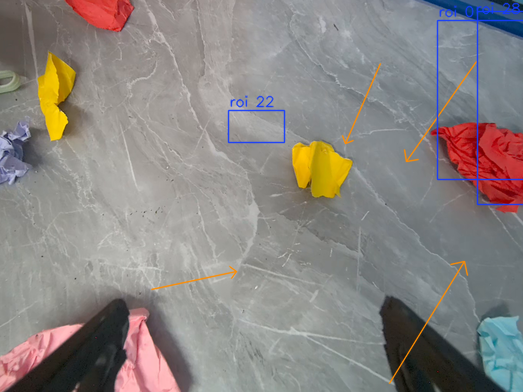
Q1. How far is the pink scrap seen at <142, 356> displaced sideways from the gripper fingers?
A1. 0.077 meters left

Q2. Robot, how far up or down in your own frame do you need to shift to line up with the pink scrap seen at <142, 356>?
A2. 0.108 meters down

